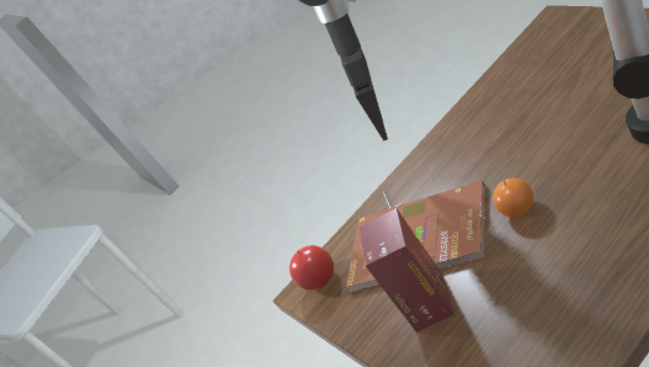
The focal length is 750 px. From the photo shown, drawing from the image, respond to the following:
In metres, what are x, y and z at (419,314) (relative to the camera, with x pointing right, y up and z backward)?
(0.141, -0.194, -1.112)

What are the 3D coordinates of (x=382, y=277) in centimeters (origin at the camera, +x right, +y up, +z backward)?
(8.2, -13.3, -106.6)

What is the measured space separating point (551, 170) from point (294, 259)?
1.506 feet

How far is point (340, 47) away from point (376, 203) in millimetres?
334

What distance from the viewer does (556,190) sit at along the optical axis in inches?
46.85

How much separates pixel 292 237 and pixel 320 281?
54.68 inches

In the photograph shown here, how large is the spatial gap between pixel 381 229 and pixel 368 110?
0.251 meters

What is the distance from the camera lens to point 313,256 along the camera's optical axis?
1.296 meters

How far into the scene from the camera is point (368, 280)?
125.5cm

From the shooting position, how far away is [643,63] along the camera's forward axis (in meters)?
1.056

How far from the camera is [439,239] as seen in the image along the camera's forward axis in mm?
1233

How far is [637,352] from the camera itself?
920 millimetres

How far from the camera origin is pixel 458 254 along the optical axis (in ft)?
3.879

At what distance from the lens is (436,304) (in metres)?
1.103

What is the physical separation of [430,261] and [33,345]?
5.157 feet

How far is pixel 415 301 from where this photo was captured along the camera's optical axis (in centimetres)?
109.6

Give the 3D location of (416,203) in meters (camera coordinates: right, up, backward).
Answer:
(0.164, -0.036, -1.332)
